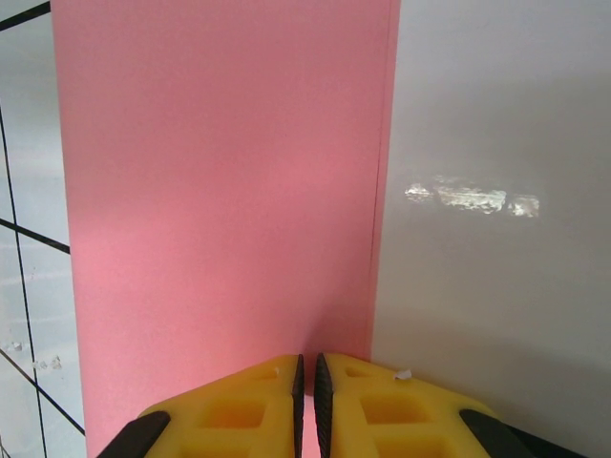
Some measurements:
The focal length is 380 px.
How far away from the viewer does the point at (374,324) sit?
about 82 millimetres
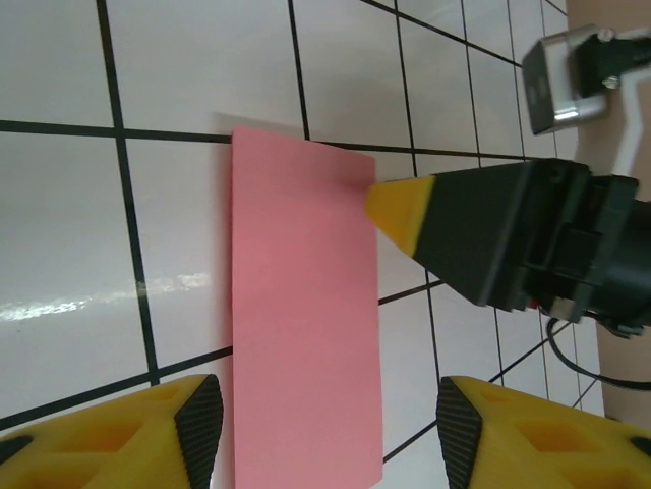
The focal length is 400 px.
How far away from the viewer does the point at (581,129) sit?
about 192 millimetres
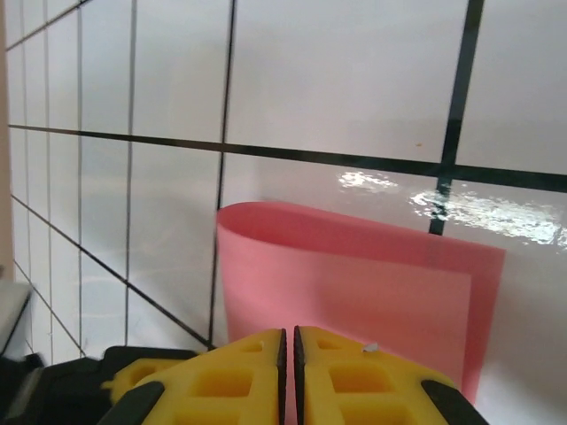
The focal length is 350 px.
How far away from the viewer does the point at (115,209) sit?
about 250 millimetres
